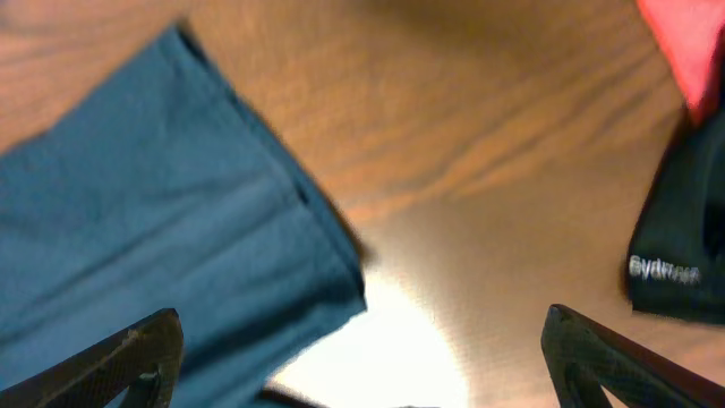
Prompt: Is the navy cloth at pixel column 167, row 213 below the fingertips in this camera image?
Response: no

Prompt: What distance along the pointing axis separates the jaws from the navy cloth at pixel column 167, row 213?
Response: 18.8 centimetres

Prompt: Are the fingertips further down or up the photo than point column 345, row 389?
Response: up

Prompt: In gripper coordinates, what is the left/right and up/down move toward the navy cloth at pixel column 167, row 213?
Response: left by 15.4 centimetres, down by 5.8 centimetres

